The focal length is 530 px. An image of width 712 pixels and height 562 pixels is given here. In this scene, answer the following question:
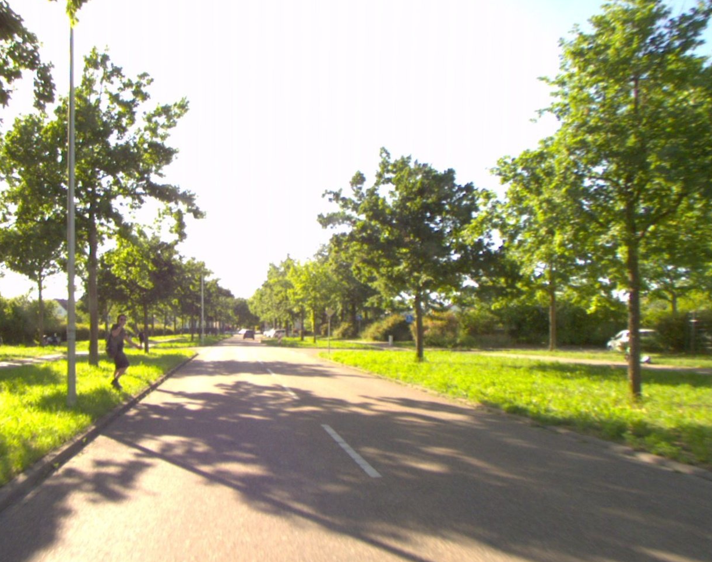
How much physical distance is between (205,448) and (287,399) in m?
5.66

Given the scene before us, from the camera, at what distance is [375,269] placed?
24857mm

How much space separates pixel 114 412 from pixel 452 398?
8.24 m

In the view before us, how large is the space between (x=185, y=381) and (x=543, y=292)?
67.0 feet

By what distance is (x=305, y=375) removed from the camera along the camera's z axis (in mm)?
19941

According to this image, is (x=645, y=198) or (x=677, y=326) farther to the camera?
(x=677, y=326)

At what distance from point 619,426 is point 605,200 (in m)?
4.06

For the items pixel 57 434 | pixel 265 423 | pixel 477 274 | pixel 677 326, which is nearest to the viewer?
pixel 57 434

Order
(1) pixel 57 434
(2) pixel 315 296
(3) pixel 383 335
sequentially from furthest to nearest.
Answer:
(3) pixel 383 335
(2) pixel 315 296
(1) pixel 57 434

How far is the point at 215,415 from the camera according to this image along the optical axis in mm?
10173

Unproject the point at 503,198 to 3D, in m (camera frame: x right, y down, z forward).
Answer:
(3.09, -1.80, 13.56)

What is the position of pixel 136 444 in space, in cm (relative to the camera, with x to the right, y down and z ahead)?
(-321, 238, 710)

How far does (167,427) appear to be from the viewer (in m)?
8.44

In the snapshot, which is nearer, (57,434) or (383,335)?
(57,434)

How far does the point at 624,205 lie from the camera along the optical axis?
11770 millimetres

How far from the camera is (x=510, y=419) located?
10662 mm

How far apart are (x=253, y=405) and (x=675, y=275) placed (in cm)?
814

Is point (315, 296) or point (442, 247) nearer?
point (442, 247)

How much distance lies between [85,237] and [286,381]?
351 inches

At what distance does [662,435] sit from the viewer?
31.2 feet

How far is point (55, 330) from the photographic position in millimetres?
55055

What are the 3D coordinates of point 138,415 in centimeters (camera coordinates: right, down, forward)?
(-425, 261, 952)

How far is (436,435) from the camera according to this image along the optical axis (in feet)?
30.2
